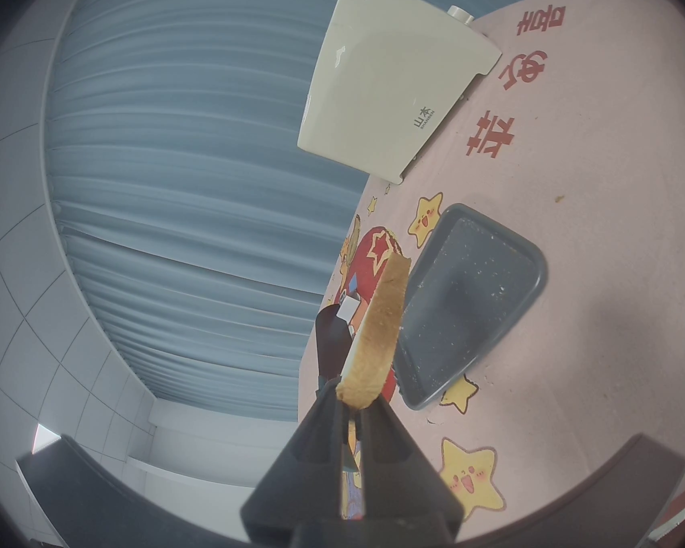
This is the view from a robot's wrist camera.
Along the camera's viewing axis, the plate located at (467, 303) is 13 centimetres out.
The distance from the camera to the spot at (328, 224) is 101 centimetres.
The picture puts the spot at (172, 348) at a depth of 157 centimetres.
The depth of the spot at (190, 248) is 101 centimetres.
